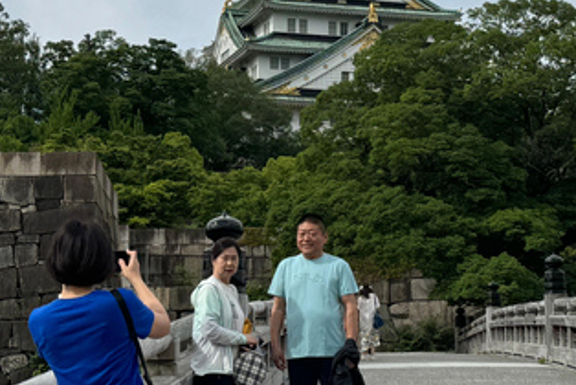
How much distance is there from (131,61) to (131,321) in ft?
103

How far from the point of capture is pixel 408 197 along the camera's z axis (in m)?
23.3

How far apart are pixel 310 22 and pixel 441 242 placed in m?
34.3

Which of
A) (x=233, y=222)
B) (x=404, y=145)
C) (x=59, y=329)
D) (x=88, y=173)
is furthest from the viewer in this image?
(x=404, y=145)

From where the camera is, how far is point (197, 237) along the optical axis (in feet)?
80.9

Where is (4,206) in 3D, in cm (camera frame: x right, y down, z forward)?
(-479, 23, 1741)

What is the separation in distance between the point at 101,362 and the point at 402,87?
914 inches

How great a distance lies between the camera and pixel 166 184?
2524cm

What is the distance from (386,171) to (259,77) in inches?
1205

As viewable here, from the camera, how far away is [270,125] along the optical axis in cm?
4203

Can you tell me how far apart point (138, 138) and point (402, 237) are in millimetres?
8113

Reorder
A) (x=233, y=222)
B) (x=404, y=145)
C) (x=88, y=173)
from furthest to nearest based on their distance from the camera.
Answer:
1. (x=404, y=145)
2. (x=88, y=173)
3. (x=233, y=222)

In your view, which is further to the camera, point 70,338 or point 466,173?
point 466,173

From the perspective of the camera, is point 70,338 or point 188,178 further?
point 188,178

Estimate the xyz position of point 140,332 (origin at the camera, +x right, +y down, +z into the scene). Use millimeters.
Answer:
(-442, 423, 3066)

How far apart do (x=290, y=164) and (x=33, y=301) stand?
43.2ft

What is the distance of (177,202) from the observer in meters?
25.4

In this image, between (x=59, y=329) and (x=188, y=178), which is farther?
(x=188, y=178)

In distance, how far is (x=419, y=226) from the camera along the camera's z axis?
910 inches

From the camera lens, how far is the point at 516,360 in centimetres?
1608

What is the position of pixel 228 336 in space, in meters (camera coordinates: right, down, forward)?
(-0.31, 0.75, 5.28)

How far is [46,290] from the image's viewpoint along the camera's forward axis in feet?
56.5

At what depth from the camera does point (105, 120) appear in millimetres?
31404
